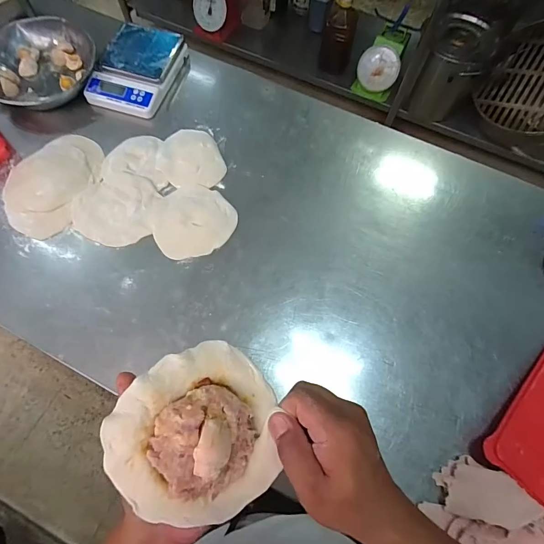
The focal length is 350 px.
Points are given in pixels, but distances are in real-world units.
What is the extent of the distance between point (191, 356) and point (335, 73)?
6.002 ft

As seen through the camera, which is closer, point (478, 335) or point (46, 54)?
point (478, 335)

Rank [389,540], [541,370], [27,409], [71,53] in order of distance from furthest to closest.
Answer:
1. [27,409]
2. [71,53]
3. [541,370]
4. [389,540]

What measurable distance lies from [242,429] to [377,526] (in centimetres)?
12.3

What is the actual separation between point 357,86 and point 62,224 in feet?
5.176

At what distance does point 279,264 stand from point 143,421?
0.392 metres

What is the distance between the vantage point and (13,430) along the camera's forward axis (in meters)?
1.344

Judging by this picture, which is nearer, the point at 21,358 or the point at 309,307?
the point at 309,307

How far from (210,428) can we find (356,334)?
375 millimetres

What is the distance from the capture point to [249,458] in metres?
0.287

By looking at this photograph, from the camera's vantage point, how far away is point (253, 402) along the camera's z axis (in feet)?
0.982

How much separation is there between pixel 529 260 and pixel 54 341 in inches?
33.05

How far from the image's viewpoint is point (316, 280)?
0.612 meters

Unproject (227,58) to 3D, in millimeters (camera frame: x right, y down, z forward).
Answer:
(-250, -1189, 1940)

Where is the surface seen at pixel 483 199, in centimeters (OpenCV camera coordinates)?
(41.1, -14.2, 68.0)

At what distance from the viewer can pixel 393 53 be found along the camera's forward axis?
1575 mm

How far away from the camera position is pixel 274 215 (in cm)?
65.7

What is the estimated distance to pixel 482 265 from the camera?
24.80 inches

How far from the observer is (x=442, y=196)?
2.217 feet

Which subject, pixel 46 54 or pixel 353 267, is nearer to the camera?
pixel 353 267

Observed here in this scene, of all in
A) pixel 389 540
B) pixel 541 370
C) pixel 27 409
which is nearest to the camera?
pixel 389 540

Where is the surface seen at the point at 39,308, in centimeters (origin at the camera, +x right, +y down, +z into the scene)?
(-39.4, 6.2, 59.2)

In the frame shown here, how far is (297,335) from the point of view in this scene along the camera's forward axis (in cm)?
58.1
